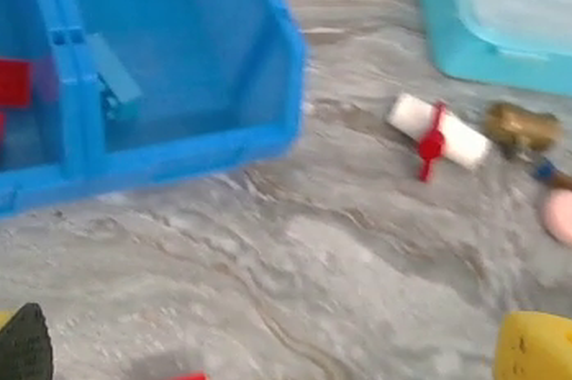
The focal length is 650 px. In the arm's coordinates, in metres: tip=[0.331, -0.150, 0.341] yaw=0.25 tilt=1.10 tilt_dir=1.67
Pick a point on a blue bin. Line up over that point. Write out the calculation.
Blue bin: at (192, 151)
Where the gripper would land: below the image
Offset right in the image ≈ 0.030 m
Offset up in the image ≈ 0.202 m
Image right, in the arm's axes = (cos(yaw), sin(yaw)) = (cos(0.25), sin(0.25)) = (0.969, 0.247)
Image up, in the arm's axes = (-sin(yaw), cos(yaw)) = (-0.247, 0.969)
Move = offset right * image right + offset up * image up = 0.030 * (0.969, 0.247) + 0.202 * (-0.247, 0.969) = (-0.021, 0.203) m
Target = tip + move = (0.331, -0.150) + (-0.021, 0.203) = (0.310, 0.053) m
Length of the move = sqrt((-0.021)^2 + 0.203^2) = 0.204 m
Lined up before moving (within 0.02 m)? 0.204 >= 0.02, so no
